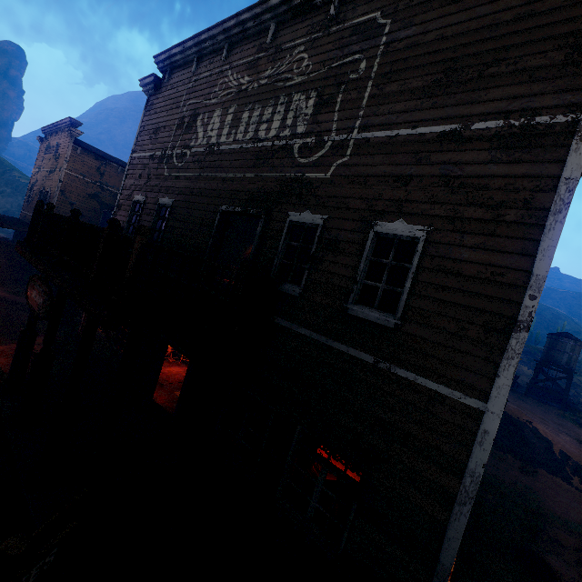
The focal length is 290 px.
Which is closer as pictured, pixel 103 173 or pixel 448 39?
pixel 448 39

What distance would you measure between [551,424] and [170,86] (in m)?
31.2

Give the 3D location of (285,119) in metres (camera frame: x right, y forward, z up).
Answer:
(-0.14, 7.09, 4.18)

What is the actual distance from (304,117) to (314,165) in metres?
1.37

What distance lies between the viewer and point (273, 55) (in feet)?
25.5

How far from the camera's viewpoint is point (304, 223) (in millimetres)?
6199

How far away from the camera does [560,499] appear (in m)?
13.4

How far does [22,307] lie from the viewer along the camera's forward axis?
1681 cm

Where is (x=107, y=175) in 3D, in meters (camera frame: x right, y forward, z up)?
(-15.00, 23.83, 9.42)

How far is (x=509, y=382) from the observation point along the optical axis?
3.76 meters

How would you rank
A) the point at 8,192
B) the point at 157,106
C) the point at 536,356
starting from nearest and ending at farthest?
the point at 157,106 → the point at 536,356 → the point at 8,192

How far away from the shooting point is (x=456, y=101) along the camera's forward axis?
476 cm

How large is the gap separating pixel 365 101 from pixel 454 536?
289 inches

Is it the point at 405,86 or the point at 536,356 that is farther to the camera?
the point at 536,356

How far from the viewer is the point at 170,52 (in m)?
10.9

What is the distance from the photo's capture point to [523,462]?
16.0 m

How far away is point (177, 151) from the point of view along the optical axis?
990cm

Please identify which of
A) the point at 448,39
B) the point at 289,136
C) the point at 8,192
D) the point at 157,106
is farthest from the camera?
the point at 8,192

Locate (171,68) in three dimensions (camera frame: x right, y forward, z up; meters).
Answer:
(-4.61, 11.21, 8.57)

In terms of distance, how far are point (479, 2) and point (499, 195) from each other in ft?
11.3

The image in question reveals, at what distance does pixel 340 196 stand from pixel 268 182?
2.14 m

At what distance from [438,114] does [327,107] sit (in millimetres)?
2445

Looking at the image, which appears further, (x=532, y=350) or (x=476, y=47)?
(x=532, y=350)
